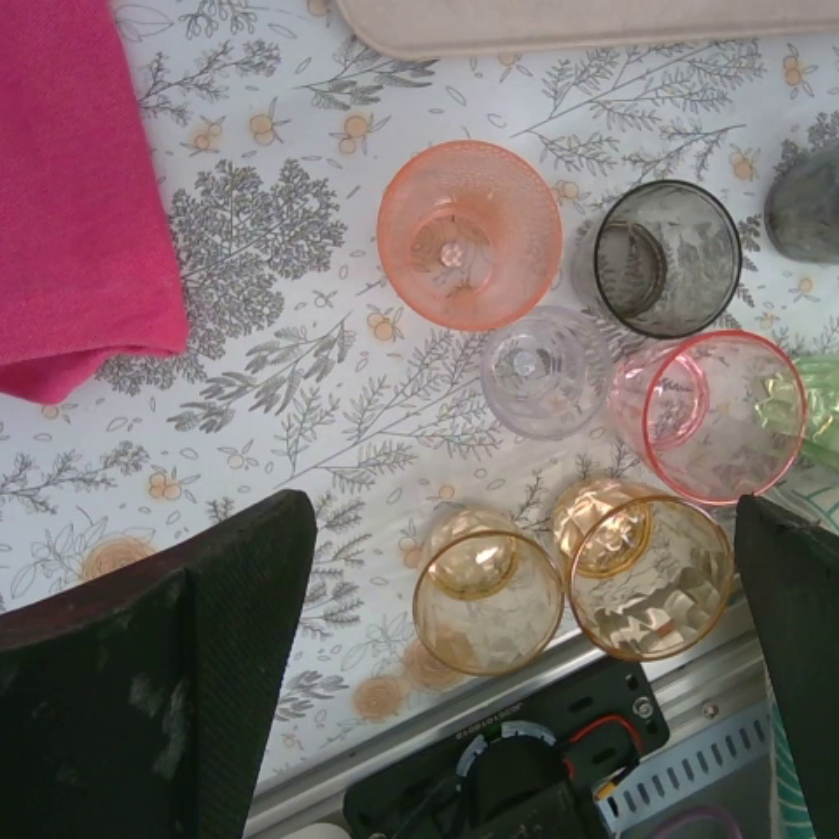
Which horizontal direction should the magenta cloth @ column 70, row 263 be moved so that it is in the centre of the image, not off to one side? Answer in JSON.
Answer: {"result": "right"}
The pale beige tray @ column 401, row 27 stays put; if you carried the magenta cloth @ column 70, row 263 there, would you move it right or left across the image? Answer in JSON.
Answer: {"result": "right"}
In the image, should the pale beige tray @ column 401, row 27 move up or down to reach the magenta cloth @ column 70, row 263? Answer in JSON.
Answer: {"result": "down"}
